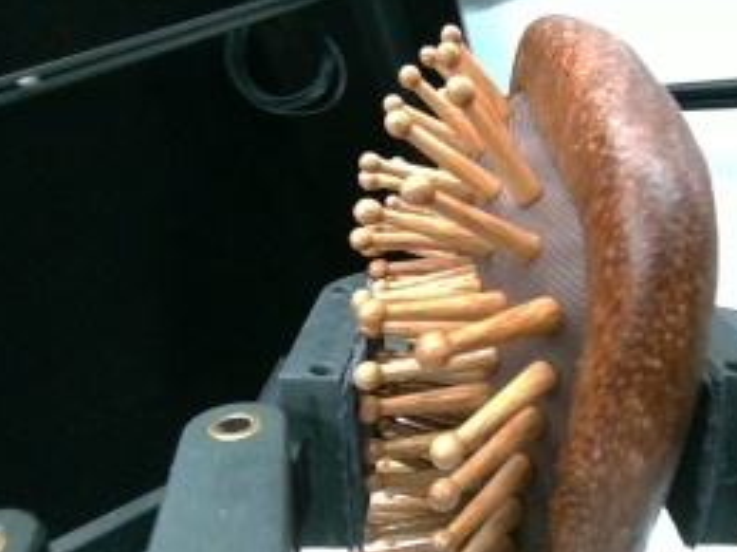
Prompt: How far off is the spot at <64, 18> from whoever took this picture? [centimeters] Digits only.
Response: 112.3

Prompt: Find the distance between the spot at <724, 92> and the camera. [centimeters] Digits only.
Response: 88.9

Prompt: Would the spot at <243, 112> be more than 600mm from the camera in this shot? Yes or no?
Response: yes

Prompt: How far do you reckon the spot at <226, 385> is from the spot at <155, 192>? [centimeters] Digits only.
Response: 46.1

